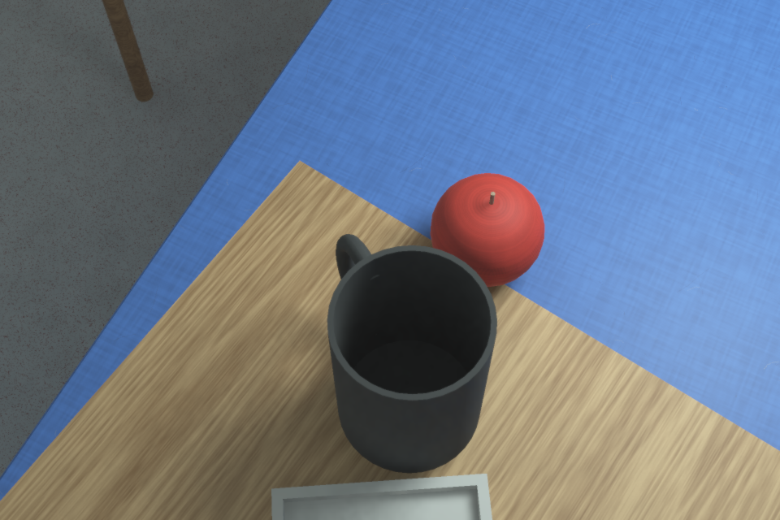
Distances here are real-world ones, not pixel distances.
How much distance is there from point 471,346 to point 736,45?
1.025 ft

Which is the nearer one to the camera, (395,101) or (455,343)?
(455,343)

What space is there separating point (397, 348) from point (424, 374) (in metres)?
0.023

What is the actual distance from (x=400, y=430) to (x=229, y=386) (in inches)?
5.18

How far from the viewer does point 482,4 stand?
76.0 centimetres

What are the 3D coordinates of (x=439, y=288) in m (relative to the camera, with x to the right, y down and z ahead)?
(0.026, 0.015, 0.567)

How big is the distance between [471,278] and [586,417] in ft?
0.449

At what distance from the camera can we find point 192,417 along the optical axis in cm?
61.8

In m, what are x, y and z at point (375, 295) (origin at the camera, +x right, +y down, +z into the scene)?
(-0.007, 0.019, 0.572)

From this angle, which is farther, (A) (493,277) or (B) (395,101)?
(B) (395,101)

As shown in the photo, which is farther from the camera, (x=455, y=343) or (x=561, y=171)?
(x=561, y=171)

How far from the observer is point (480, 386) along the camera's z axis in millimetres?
536

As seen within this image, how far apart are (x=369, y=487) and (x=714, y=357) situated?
0.713 feet

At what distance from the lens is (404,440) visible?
553 mm

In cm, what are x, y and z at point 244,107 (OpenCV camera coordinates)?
(-22.6, -23.7, 168.7)

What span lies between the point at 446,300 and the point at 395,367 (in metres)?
0.071

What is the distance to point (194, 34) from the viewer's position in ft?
5.759

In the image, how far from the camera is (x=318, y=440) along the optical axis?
2.006 ft

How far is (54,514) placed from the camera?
592 millimetres

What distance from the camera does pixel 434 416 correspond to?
20.66 inches

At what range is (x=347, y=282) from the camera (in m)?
0.531
